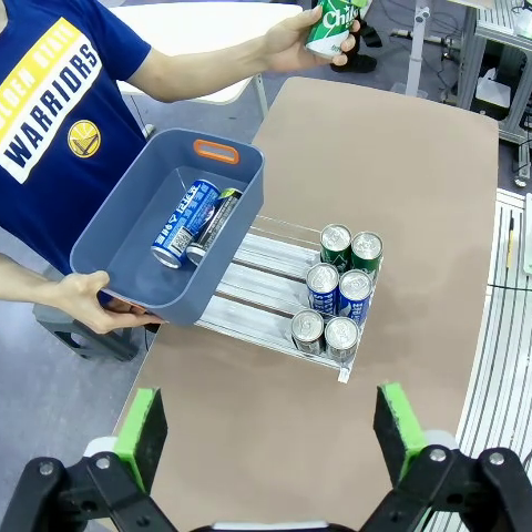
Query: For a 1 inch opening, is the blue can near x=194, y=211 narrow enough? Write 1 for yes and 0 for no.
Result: 0
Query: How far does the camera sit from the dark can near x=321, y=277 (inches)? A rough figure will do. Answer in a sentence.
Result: The dark can near x=321, y=277 appears at a camera distance of 24 inches.
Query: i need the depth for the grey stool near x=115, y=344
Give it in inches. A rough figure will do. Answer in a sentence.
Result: From the lens, the grey stool near x=115, y=344 is about 61 inches away.
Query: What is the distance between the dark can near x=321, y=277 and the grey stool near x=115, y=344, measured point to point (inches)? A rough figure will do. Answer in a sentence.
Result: Taking depth into account, the dark can near x=321, y=277 and the grey stool near x=115, y=344 are 48 inches apart.
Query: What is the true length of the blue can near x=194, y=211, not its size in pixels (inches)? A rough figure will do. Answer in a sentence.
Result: Based on the photo, the length of the blue can near x=194, y=211 is estimated at 5 inches.
